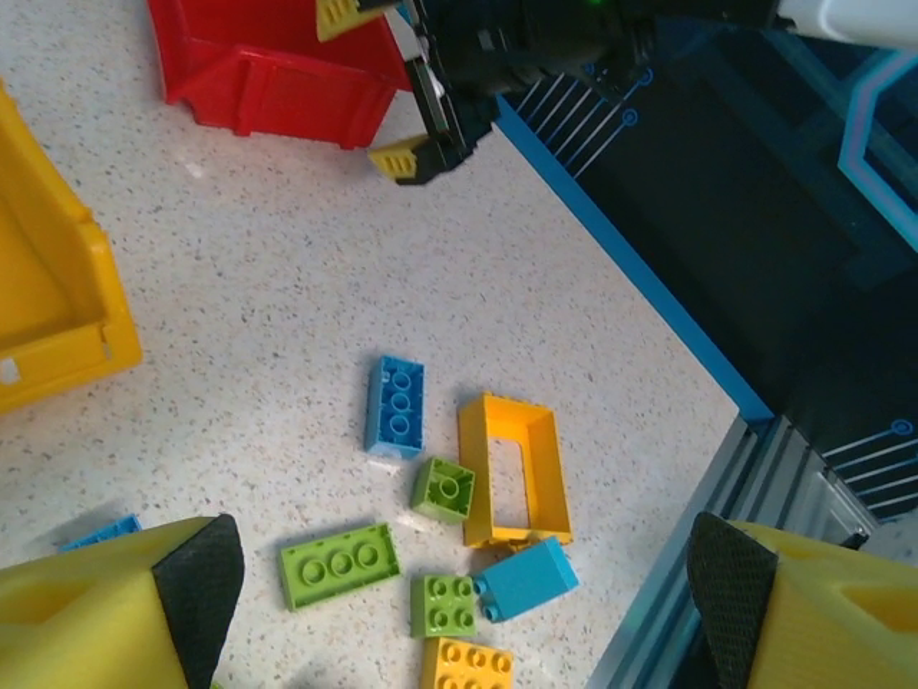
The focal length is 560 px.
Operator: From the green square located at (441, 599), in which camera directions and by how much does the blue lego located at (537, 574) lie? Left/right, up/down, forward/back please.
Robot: 57 millimetres right, 7 millimetres up and 17 millimetres forward
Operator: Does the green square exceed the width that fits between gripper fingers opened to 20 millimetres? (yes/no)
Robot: Yes
